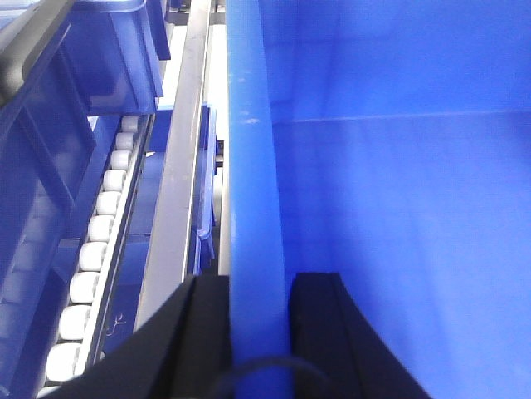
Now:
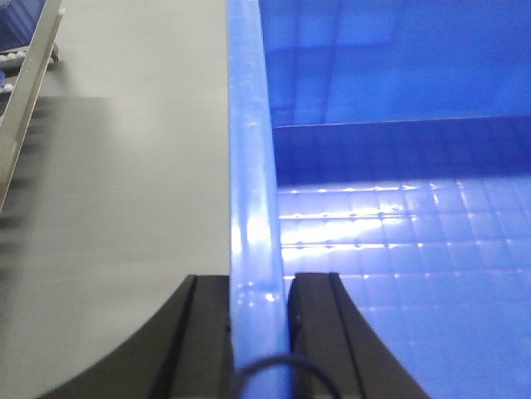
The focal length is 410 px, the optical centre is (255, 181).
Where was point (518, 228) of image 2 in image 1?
[519, 226]
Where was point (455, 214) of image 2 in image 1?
[455, 212]
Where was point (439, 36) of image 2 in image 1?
[439, 34]
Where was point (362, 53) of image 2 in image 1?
[362, 51]
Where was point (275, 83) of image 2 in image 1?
[273, 81]
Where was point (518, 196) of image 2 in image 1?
[519, 194]
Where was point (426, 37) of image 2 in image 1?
[425, 35]
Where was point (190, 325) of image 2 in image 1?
on the gripper
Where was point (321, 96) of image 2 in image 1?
[320, 94]
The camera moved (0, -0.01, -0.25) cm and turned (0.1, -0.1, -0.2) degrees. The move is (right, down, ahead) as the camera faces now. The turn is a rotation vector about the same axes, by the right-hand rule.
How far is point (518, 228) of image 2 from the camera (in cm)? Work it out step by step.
Same point in image 1: (519, 226)
Lens distortion: small
Corrected for the turn = (519, 226) rotated by (-0.1, 0.1, 0.2) degrees = (520, 228)
Parallax in x = 520 - 518 = 2 px, too small to triangulate
Depth ≈ 31.2 cm
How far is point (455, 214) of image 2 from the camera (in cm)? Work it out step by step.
Same point in image 1: (455, 212)
Lens distortion: small
Corrected for the turn = (455, 212) rotated by (-0.1, 0.1, 0.2) degrees = (456, 213)
Parallax in x = 456 - 455 = 1 px, too small to triangulate
Depth ≈ 29.9 cm
